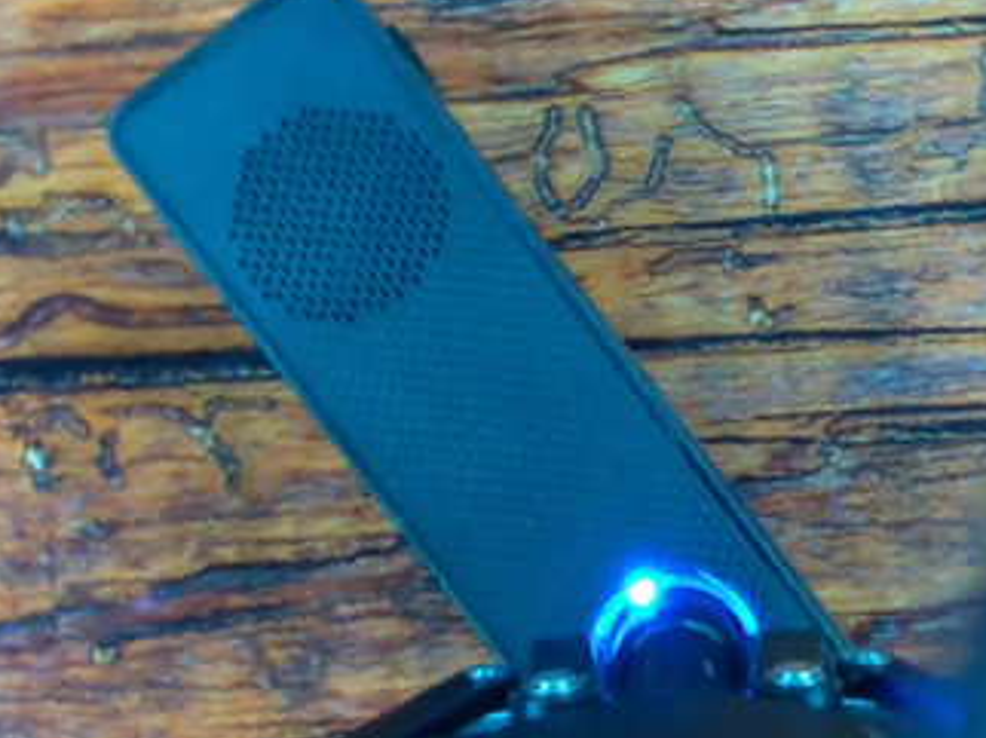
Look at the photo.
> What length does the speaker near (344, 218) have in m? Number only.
0.140
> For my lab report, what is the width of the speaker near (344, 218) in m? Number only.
0.058
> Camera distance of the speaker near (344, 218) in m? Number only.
0.283
